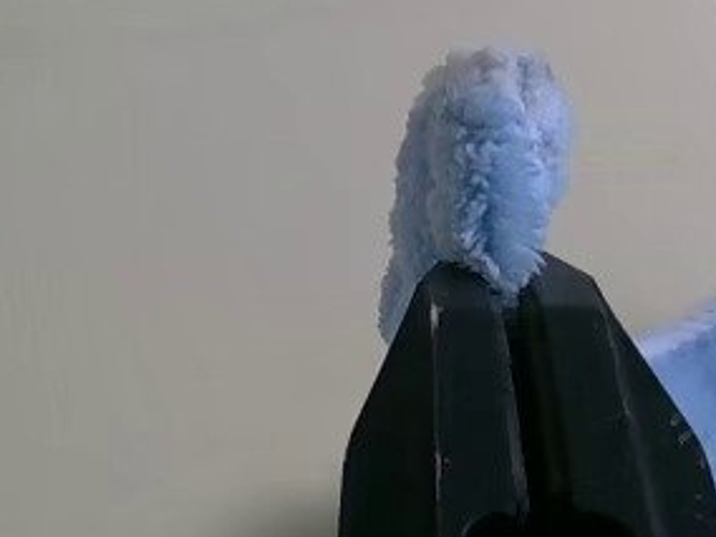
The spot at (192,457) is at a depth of 33.0 cm.
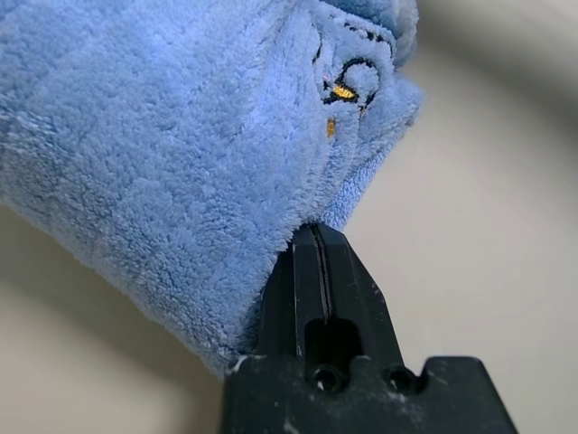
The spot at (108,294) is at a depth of 11.6 cm.
